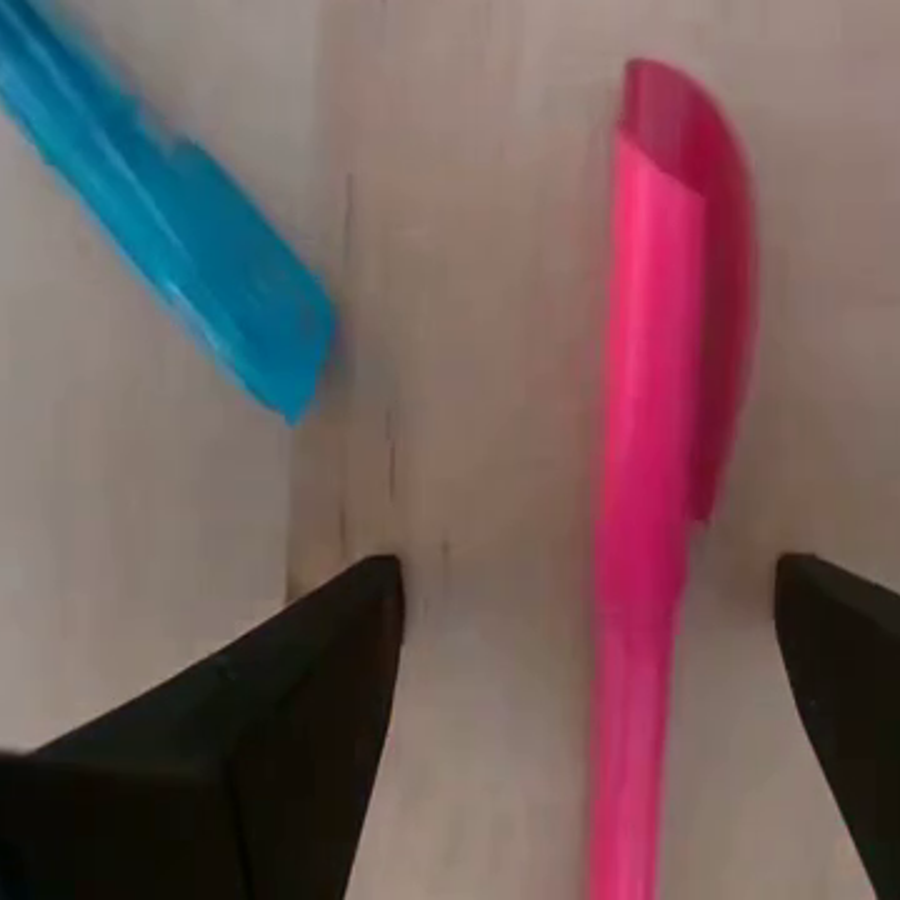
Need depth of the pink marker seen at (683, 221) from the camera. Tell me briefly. Around 98 mm.
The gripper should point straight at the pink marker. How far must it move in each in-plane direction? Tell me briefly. Roughly 9 mm to the right and 49 mm up.
